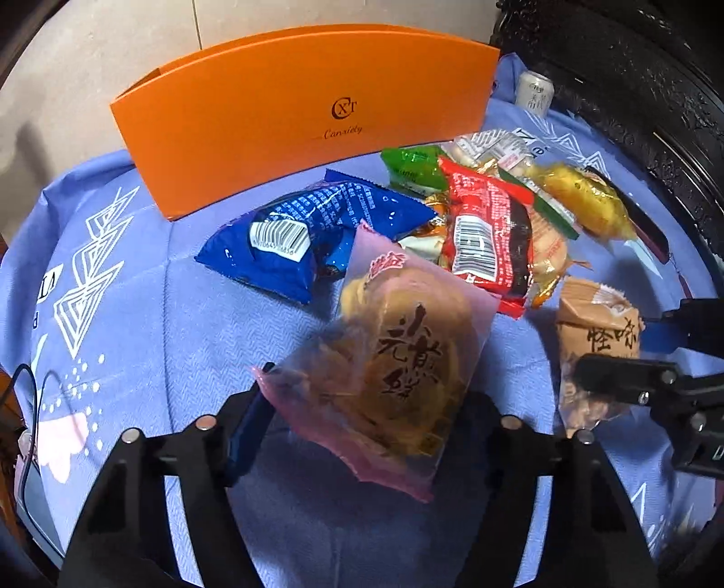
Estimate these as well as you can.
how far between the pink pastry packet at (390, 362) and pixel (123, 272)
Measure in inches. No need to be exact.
Straight line: 8 in.
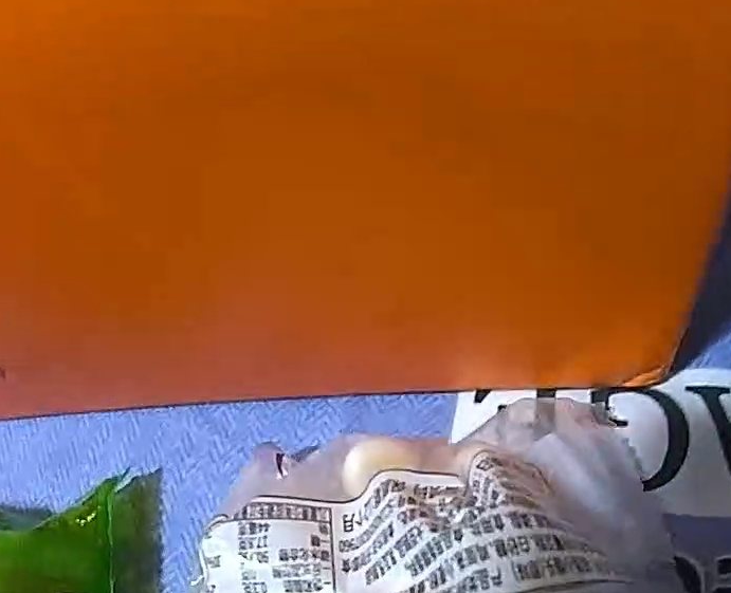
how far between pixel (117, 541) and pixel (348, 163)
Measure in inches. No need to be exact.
Straight line: 4 in.
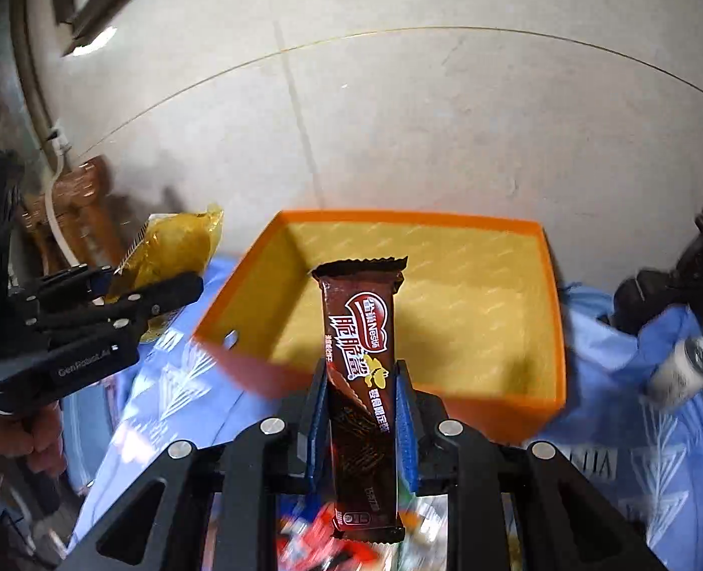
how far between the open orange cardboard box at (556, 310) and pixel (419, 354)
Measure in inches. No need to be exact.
Straight line: 7 in.
